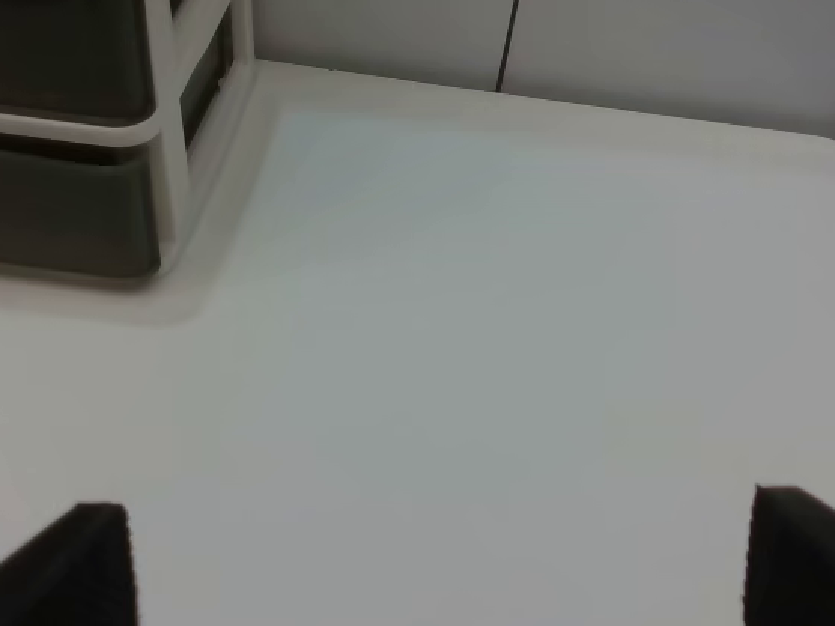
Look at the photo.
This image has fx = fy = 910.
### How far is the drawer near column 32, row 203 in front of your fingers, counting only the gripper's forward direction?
34.3 centimetres.

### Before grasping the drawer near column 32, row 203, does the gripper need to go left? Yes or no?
Yes.

